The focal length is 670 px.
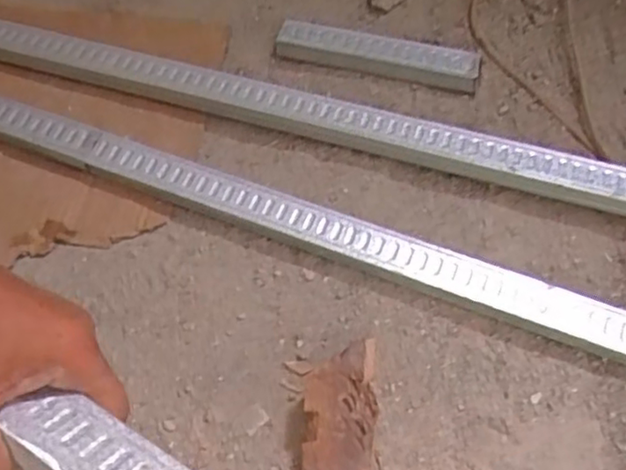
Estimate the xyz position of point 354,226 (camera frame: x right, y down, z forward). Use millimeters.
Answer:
(33, -7, 524)

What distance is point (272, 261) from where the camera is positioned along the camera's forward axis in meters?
0.54

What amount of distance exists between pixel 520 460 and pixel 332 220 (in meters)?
0.22

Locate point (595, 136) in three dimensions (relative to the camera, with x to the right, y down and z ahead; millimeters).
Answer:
(247, -86, 582)

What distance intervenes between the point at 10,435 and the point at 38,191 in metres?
0.33

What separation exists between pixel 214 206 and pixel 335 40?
19.6 centimetres

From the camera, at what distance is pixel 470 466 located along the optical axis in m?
0.47

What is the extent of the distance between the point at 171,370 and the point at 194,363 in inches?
0.72

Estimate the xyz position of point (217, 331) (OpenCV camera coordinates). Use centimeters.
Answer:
(-7.3, 7.4, 51.2)

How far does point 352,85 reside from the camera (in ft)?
2.00

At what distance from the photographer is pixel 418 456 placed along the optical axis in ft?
1.54

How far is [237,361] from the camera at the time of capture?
1.649 feet

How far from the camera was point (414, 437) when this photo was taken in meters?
0.48

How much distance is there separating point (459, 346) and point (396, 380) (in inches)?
2.19

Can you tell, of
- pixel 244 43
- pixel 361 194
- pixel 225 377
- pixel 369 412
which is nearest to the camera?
pixel 369 412

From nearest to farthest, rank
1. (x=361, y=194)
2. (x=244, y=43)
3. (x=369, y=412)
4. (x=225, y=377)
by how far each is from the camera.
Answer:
(x=369, y=412) < (x=225, y=377) < (x=361, y=194) < (x=244, y=43)

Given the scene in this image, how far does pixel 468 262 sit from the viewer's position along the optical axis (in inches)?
20.03

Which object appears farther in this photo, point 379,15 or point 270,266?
point 379,15

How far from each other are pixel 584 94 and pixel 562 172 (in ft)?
0.35

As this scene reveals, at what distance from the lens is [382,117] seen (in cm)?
56.6

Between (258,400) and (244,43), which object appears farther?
(244,43)

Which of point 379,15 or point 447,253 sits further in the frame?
point 379,15

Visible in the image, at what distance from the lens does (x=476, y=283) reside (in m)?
0.50
